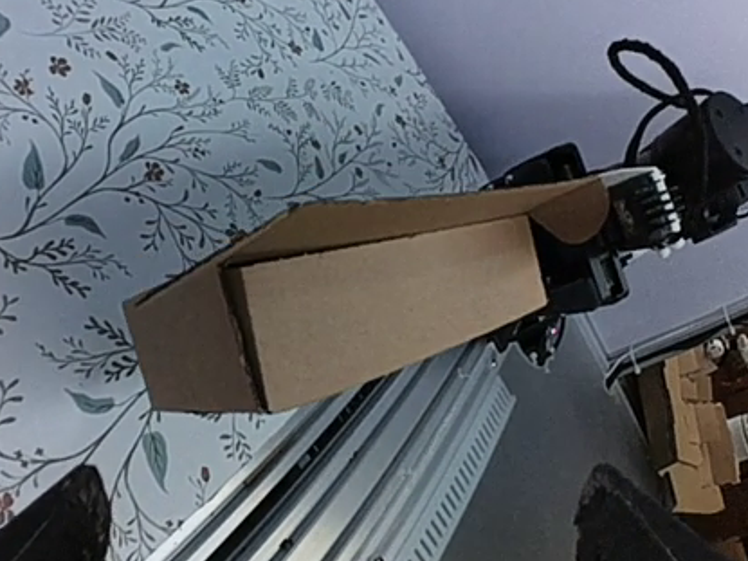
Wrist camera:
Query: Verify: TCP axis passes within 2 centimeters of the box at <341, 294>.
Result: no
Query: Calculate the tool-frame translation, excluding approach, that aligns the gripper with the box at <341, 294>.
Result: left by 0.1 centimeters; down by 3.7 centimeters
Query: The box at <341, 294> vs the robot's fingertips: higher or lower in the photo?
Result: higher
